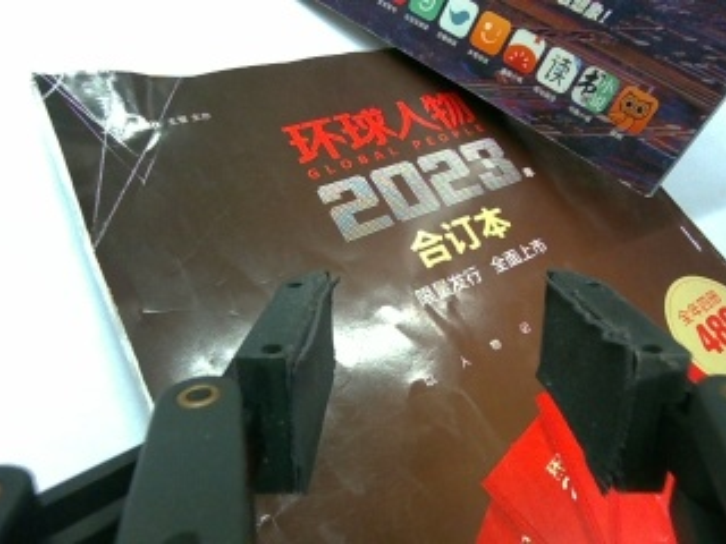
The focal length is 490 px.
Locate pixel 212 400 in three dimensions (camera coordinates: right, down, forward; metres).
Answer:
(-0.020, 0.017, 0.067)

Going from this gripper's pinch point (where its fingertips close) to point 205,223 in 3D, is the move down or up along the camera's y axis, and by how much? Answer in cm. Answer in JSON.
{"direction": "up", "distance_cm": 2.2}

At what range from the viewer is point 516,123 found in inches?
8.05

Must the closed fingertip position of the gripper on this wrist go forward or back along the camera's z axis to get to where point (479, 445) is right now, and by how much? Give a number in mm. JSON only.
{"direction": "forward", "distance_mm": 21}

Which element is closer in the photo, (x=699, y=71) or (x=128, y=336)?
(x=128, y=336)

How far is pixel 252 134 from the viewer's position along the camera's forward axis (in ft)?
0.556

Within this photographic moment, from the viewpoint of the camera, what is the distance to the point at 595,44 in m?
0.165

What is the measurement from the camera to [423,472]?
12.7cm

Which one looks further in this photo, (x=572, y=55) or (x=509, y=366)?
(x=572, y=55)

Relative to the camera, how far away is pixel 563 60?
17.3 centimetres

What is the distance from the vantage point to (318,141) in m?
0.175

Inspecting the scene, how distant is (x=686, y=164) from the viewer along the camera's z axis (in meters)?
0.230

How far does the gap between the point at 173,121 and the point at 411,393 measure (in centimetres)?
11.5

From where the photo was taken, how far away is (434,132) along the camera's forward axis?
0.190m

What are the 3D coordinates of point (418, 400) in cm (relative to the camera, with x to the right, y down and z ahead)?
(1.6, 3.6, 13.7)

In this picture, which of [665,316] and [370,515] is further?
[665,316]

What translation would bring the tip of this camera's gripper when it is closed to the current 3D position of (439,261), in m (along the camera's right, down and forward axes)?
(0.007, -0.011, 0.049)

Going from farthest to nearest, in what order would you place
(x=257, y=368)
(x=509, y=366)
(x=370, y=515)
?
1. (x=509, y=366)
2. (x=370, y=515)
3. (x=257, y=368)

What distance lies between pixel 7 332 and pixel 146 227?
42 mm

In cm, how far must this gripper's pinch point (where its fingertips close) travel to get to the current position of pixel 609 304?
3.8

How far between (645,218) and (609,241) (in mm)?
27

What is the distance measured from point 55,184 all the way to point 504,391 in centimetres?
14.6

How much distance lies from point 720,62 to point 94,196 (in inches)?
7.60

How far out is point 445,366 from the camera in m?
0.143

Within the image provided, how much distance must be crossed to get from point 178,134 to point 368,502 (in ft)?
0.409

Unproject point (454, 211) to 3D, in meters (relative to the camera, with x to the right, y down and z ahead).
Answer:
(0.033, -0.021, 0.173)

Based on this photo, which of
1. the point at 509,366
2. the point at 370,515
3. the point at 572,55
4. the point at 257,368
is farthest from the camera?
the point at 572,55
